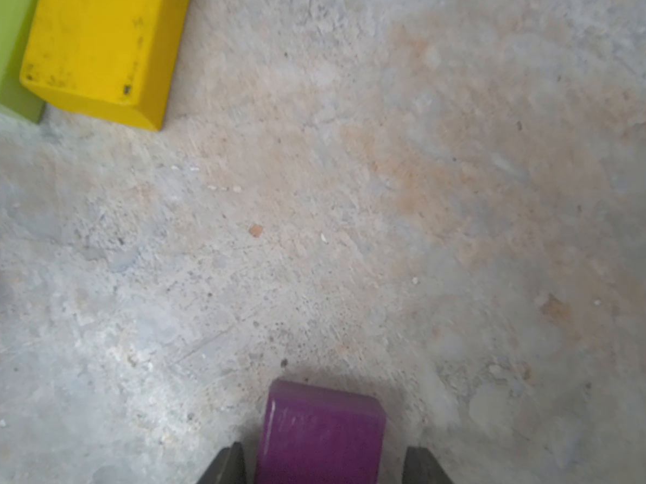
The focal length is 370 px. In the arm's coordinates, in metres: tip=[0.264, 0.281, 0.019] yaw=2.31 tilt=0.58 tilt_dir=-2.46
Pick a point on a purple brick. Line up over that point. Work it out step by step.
Purple brick: at (324, 428)
Going straight down, the gripper lands at: (328, 460)
Error right in the image ≈ -0.002 m
Error up in the image ≈ 0.011 m
Image right, in the arm's axes = (cos(yaw), sin(yaw)) = (cos(2.31), sin(2.31)) = (-0.674, 0.739)
Image up, in the arm's axes = (-sin(yaw), cos(yaw)) = (-0.739, -0.674)
Move = error right × image right + error up × image up = -0.002 × (-0.674, 0.739) + 0.011 × (-0.739, -0.674) = (-0.007, -0.009) m
New position = tip + move = (0.264, 0.281) + (-0.007, -0.009) = (0.257, 0.272) m
Distance to move = √((-0.007)² + (-0.009)²) = 0.011 m
Lined up to begin with (within 0.02 m)? 0.011 < 0.02, so yes
